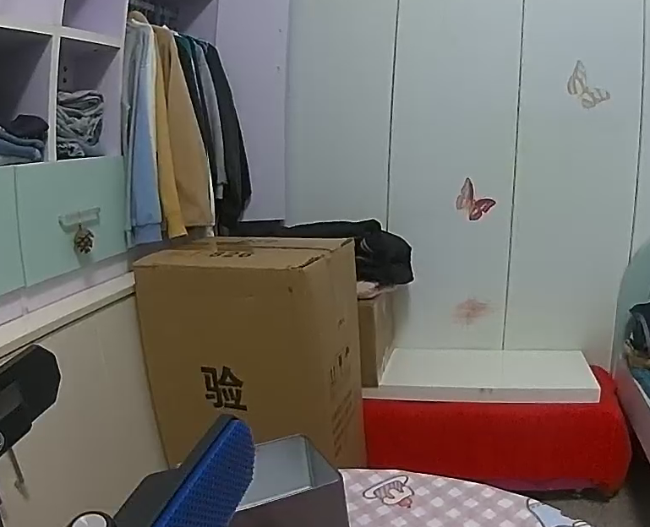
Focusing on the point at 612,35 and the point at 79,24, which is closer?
the point at 79,24

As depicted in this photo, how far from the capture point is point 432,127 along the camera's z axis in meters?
1.599

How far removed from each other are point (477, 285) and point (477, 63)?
0.725 m

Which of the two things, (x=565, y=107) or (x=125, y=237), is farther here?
(x=565, y=107)

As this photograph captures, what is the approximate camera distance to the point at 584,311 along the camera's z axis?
1.566m

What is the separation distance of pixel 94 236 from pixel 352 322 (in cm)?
67.3

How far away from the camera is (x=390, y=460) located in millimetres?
1460

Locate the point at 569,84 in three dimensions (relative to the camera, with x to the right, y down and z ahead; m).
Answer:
(0.738, -0.577, 1.440)

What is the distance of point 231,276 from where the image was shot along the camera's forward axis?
1057 millimetres

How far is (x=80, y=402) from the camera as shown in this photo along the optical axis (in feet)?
3.260

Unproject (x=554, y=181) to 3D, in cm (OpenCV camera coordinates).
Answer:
(71.1, -26.6, 151.7)

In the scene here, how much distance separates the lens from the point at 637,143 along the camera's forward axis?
140.8 cm

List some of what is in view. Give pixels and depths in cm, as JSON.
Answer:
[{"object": "box", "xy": [292, 505], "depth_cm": 41.6}]

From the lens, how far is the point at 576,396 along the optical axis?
1312 mm

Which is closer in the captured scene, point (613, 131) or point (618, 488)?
point (618, 488)

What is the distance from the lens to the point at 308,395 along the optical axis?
1081mm

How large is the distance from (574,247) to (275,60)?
115.6 centimetres

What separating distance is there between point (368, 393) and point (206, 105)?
0.966m
